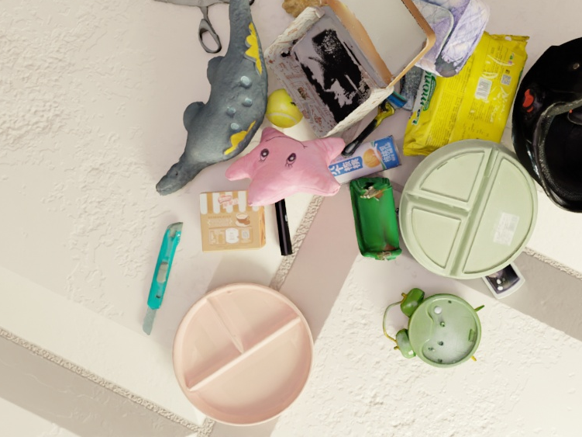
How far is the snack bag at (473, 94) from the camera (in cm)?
114.1
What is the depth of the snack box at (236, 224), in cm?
114.3
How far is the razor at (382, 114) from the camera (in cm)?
114.9
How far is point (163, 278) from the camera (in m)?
1.165
